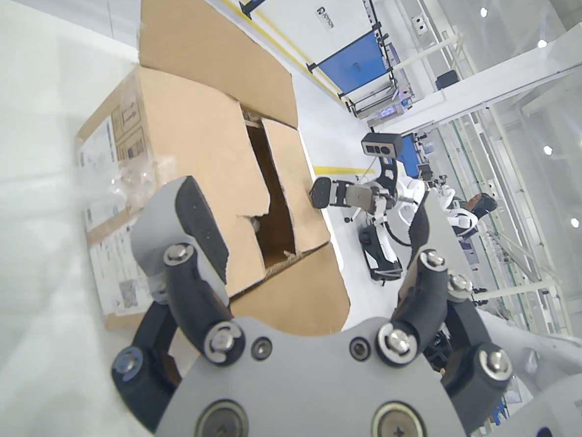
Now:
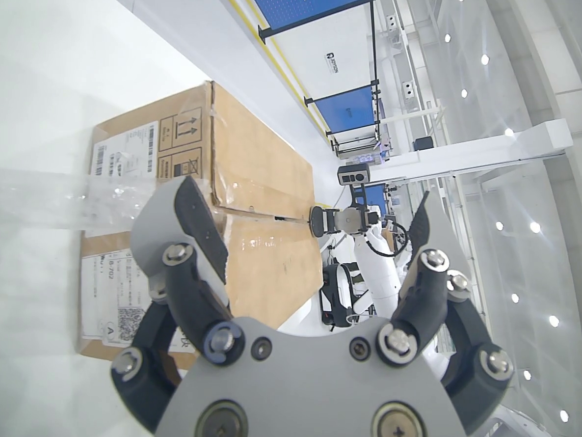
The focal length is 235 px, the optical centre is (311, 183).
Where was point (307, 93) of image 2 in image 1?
[309, 58]
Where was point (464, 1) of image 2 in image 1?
out of view
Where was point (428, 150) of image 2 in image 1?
[453, 86]
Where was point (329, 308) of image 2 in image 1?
[375, 265]
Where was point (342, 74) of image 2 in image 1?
[339, 27]
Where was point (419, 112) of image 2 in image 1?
[436, 46]
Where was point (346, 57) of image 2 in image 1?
[339, 7]
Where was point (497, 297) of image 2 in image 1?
[555, 224]
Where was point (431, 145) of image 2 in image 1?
[455, 79]
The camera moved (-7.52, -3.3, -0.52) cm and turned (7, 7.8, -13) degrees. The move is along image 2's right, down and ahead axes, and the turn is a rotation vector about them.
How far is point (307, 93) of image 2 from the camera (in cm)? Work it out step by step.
Match in image 1: (309, 58)
Lens distortion: small
Without the rotation = (309, 58) rotated by (-7, -7.8, 13) degrees = (302, 91)
Disparity in x = 302 - 307 = -5 px, too small to triangulate
Depth: about 350.7 cm
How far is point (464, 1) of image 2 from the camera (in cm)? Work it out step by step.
Match in image 1: out of view, so can't triangulate
Depth: about 581.6 cm
